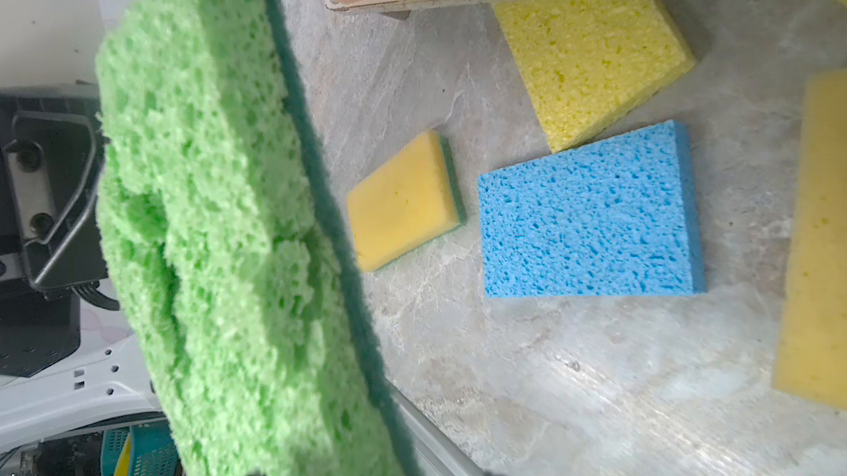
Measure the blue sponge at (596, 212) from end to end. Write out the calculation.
Real size ≈ 12.1 cm
Edges: (481, 221), (695, 206)
Size in the image = √((695 − 481)² + (221 − 206)²) = 215 px
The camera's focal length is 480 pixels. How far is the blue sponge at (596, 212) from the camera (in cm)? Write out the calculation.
Distance = focal length × real size ÷ size in the image = 480 × 12.1 ÷ 215 = 27.0 cm
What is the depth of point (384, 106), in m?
0.436
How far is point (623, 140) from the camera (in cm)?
24.5
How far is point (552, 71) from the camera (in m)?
0.281
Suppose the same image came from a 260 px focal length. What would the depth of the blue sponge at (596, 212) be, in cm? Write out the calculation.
Distance = focal length × real size ÷ size in the image = 260 × 12.1 ÷ 215 = 14.6 cm
